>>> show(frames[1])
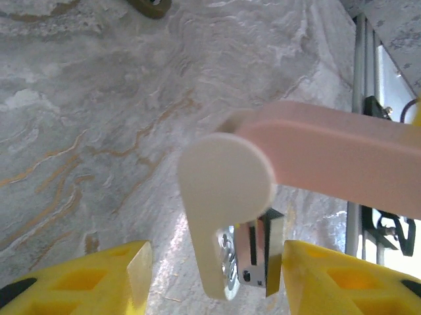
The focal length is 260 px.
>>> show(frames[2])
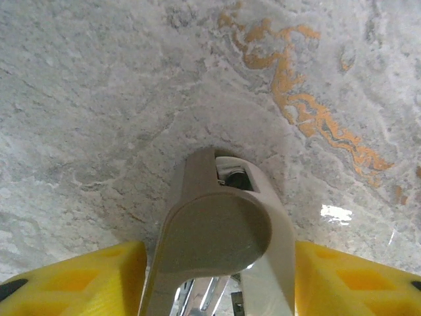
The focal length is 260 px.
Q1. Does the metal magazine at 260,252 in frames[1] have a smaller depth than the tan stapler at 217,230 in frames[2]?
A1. nope

